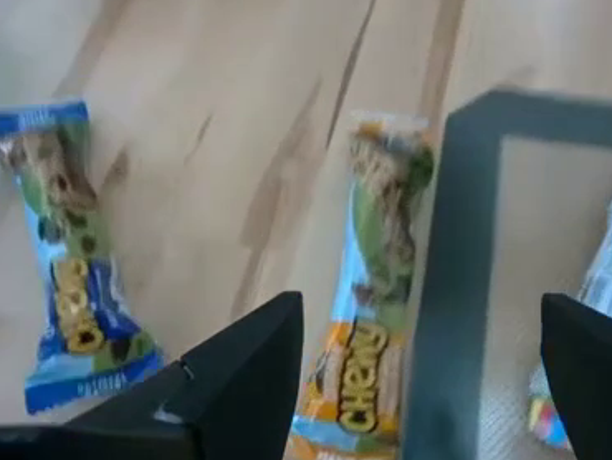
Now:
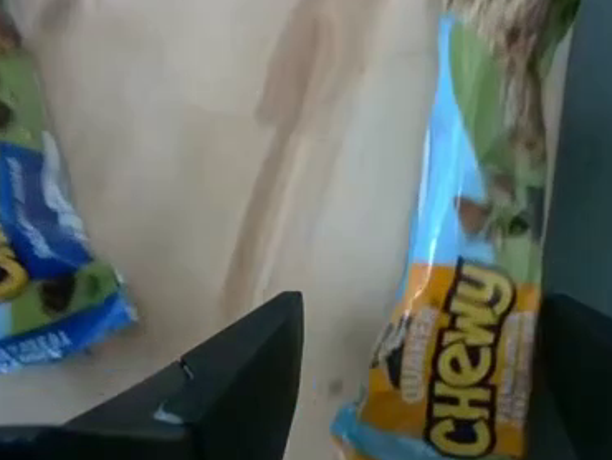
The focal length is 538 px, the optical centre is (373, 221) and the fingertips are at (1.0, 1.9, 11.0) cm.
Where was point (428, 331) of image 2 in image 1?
[337, 359]
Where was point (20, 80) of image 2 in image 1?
[97, 222]
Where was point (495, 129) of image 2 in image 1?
[377, 245]
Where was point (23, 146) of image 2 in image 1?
[102, 262]
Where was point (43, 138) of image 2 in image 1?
[110, 256]
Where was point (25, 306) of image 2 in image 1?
[102, 357]
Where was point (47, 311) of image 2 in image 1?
[114, 360]
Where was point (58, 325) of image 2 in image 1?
[120, 369]
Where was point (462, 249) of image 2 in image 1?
[357, 312]
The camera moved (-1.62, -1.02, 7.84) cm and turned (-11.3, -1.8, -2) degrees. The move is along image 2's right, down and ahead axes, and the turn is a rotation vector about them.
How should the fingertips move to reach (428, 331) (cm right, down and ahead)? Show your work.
In image 1: (337, 359)
Lens distortion: small
Corrected for the turn = (337, 359) rotated by (11.3, 1.8, 2) degrees = (352, 249)
Shift in y = 249 - 331 = -82 px
Pixels from centre = 249 - 221 = 28 px
Depth = (focal length · move down - pixels from centre · move ahead) / shift = (538 · (-1.02) - 28 · 7.84) / (-82) = (-548.76 - 219.52) / (-82) = -768.28 / (-82) = 9.4 cm
Right of the camera = (x - centre x) · depth / focal length = (428 - 373) · 9.4 / 538 = 1.0 cm
Down from the camera = (y - centre y) · depth / focal length = (331 - 221) · 9.4 / 538 = 1.9 cm
From the fingertips = (right, down, depth) - fingertips = (1.0, 1.9, 9.4) - (1.0, 1.9, 11.0) = (0.0, 0.0, -1.6) cm
Would closing now pinch that exact spot? yes
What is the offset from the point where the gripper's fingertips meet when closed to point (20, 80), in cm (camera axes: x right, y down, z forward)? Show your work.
In image 1: (97, 222)
Lens distortion: small
Corrected for the turn = (97, 222) rotated by (11.3, 1.8, 2) degrees = (115, 106)
Shift in x = 115 - 20 = 95 px
Pixels from centre = 115 - 373 = -258 px
Depth = (focal length · move right - pixels from centre · move ahead) / shift = (538 · (-1.62) - (-258) · 7.84) / 95 = (-871.56 - (-2022.72)) / 95 = 1151.16 / 95 = 12.1 cm
Right of the camera = (x - centre x) · depth / focal length = (20 - 373) · 12.1 / 538 = -7.9 cm
Down from the camera = (y - centre y) · depth / focal length = (80 - 221) · 12.1 / 538 = -3.2 cm
From the fingertips = (right, down, depth) - fingertips = (-7.9, -3.2, 12.1) - (1.0, 1.9, 11.0) = (-8.9, -5.1, 1.1) cm
Would closing now pinch that exact spot? no
